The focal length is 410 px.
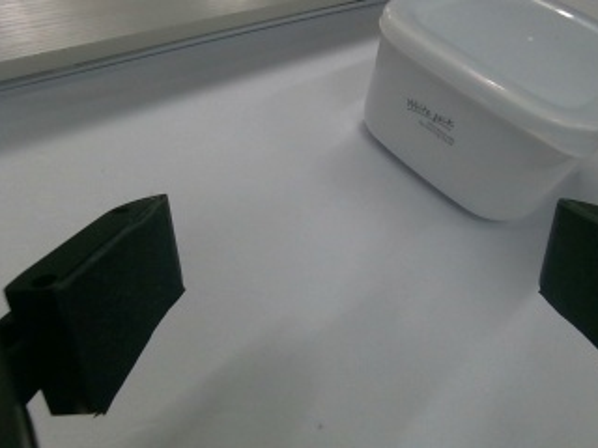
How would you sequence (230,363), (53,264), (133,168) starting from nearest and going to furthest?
(53,264)
(230,363)
(133,168)

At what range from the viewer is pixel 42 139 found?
19.1 cm

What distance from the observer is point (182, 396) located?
0.419ft

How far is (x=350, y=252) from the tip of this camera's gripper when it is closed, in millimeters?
61

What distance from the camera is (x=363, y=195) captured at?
0.635 feet

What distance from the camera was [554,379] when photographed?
0.469 ft

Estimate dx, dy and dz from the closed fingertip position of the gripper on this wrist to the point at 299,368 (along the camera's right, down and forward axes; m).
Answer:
(-0.019, 0.047, 0.027)

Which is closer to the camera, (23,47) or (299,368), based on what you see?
(299,368)

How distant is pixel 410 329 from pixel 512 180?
0.080m

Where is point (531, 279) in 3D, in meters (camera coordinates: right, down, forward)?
(0.104, 0.025, 0.173)

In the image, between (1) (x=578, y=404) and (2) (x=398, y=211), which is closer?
(1) (x=578, y=404)

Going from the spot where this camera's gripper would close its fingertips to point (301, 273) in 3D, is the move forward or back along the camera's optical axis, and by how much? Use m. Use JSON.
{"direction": "forward", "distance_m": 0.051}

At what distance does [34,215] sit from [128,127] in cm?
6.1

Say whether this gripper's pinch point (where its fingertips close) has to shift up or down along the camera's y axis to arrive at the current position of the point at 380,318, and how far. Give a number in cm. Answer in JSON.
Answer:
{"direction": "down", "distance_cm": 3.4}

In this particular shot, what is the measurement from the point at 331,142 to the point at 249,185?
5.5 centimetres

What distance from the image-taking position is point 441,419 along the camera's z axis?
13.1 cm

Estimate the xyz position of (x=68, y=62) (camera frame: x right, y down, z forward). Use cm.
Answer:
(-11.6, -8.2, 21.5)

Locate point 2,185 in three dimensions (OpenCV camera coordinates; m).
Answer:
(-0.118, -0.015, 0.172)

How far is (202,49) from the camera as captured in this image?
0.258 metres

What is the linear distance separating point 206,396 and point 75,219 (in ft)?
0.291

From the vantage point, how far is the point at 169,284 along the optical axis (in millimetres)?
92

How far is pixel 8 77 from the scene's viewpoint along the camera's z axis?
0.203 m

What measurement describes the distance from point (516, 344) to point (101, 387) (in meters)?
0.144

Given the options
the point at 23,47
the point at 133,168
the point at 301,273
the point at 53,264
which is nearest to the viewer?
the point at 53,264

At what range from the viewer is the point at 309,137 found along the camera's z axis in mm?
217

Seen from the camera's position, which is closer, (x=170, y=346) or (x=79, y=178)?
(x=170, y=346)

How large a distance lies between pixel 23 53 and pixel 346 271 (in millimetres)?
187
